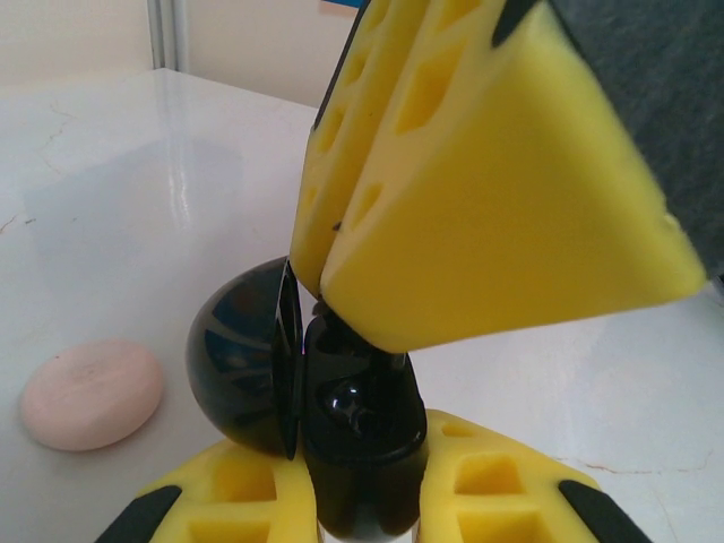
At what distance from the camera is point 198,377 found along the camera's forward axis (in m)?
0.066

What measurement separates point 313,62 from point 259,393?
668 millimetres

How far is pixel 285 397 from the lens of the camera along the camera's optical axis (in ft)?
0.219

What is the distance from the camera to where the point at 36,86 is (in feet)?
1.743

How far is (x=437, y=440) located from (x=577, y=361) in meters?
0.226

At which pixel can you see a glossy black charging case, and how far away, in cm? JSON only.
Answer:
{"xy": [356, 453], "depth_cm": 6.4}

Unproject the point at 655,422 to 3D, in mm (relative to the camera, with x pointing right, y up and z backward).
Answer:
(155, -80, -233)

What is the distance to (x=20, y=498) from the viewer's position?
0.153m

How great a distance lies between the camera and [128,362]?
0.183m

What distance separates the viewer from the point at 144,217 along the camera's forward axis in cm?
31.4

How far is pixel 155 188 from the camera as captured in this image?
35.3 centimetres

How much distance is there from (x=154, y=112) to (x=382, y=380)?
523 millimetres

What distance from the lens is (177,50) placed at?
2.245 ft

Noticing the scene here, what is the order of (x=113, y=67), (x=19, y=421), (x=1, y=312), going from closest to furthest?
(x=19, y=421) < (x=1, y=312) < (x=113, y=67)

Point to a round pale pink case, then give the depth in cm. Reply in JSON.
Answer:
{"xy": [93, 393], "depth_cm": 16.8}

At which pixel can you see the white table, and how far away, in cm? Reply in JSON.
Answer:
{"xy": [102, 204], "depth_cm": 32.1}

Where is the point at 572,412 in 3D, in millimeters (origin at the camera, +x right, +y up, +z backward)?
(109, -73, -229)

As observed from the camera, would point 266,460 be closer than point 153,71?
Yes

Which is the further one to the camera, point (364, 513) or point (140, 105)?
point (140, 105)

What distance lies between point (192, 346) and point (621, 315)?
0.322 m
